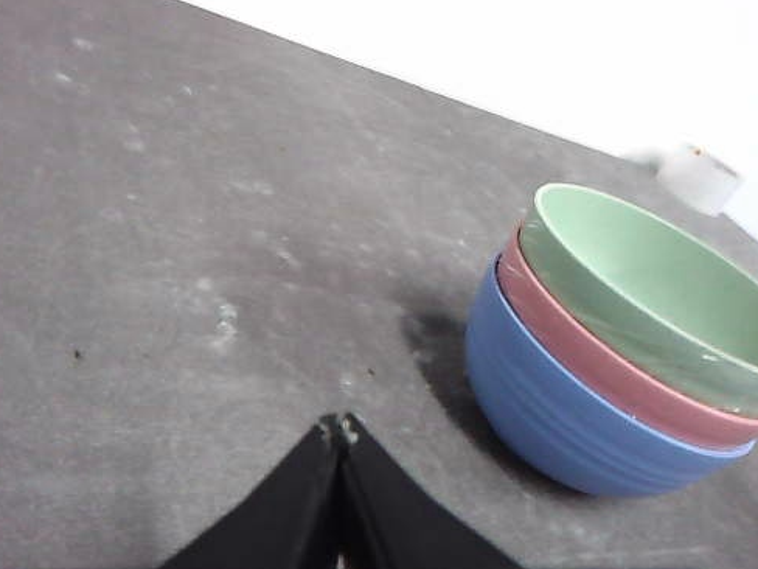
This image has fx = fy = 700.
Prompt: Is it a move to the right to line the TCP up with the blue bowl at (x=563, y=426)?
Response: yes

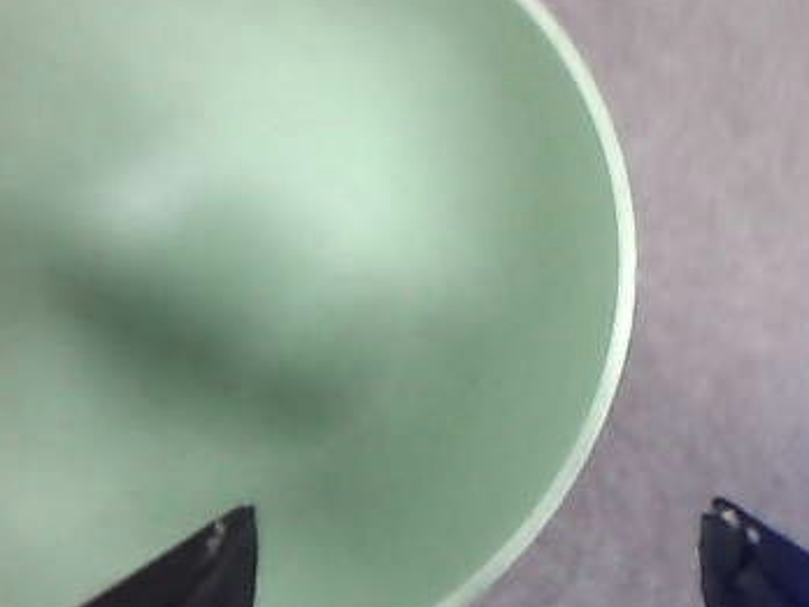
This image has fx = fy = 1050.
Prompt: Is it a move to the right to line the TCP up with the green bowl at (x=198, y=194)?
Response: no

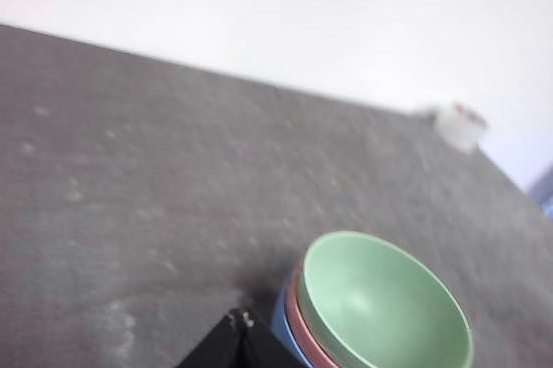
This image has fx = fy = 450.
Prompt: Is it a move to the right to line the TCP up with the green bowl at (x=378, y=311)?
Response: yes

